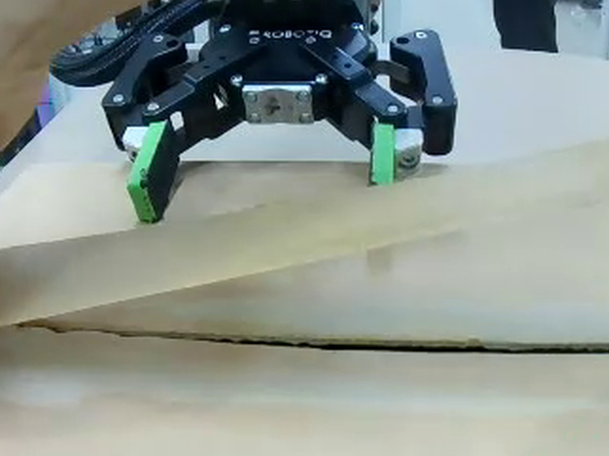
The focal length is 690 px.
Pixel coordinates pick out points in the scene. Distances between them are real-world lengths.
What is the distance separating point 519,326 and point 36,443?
0.149 m

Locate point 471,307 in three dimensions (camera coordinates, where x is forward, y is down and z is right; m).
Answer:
(0.217, 0.025, 0.055)

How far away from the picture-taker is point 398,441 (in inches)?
6.49

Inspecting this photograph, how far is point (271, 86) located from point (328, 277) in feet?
0.341

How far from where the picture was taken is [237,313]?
0.219 m

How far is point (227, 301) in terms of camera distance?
224 mm

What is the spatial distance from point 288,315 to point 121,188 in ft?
0.418

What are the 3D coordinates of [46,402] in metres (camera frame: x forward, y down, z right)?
(0.186, 0.050, -0.076)

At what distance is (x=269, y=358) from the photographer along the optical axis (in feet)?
0.656

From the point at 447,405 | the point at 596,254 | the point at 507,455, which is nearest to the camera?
the point at 507,455

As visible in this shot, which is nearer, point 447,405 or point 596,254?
point 447,405

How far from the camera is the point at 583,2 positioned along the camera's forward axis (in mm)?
3853

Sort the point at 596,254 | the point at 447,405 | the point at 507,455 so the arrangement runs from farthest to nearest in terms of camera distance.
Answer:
the point at 596,254
the point at 447,405
the point at 507,455

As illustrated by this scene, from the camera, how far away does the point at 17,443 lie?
0.563 feet

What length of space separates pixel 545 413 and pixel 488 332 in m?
0.036

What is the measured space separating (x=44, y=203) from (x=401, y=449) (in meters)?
0.205

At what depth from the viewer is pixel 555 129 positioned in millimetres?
576

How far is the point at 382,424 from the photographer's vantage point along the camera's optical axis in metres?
0.175

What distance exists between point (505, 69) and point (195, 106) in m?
0.512

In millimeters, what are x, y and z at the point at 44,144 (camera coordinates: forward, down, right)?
(589, -78, -236)

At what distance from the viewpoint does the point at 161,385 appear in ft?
0.627

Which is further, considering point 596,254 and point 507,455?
point 596,254
